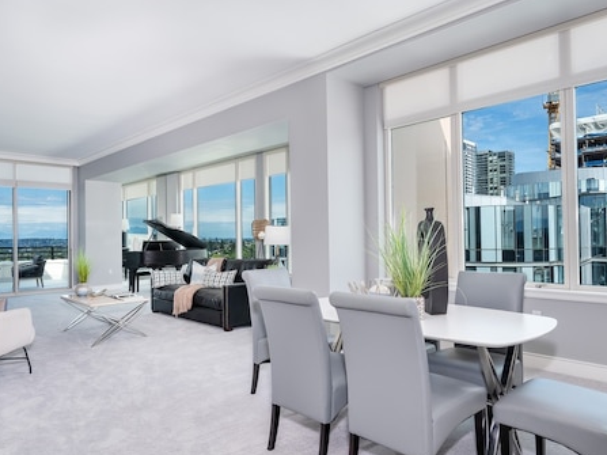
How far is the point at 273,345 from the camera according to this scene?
2.42 metres

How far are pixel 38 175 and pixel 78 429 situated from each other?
28.2 ft

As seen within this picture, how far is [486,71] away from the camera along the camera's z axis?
4.24 m

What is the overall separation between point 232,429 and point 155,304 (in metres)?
4.40

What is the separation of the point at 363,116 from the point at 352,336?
3669 mm

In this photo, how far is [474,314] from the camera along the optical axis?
8.75ft

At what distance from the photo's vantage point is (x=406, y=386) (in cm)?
183

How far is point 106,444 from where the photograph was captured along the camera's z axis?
2510 millimetres

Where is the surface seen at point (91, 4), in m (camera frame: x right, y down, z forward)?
(-1.65, -1.73, 3.44)

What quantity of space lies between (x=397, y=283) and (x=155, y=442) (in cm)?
167

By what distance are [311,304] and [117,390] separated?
2.16 metres

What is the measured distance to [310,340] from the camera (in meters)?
2.18

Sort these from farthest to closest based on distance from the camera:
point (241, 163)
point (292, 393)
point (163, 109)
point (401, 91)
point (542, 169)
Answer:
point (241, 163) > point (163, 109) > point (401, 91) > point (542, 169) > point (292, 393)

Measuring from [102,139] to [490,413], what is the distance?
25.8ft

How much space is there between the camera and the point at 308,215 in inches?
192

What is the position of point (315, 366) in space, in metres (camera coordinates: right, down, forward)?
(0.06, 0.68, 2.19)

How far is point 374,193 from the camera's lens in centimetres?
500

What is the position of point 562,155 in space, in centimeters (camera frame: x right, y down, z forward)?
(224, -62, 389)

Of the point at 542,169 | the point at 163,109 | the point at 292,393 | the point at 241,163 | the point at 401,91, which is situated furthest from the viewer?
the point at 241,163

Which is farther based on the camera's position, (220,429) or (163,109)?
(163,109)

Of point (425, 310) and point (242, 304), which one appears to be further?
point (242, 304)

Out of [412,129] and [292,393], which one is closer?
[292,393]

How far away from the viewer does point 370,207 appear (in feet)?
16.5
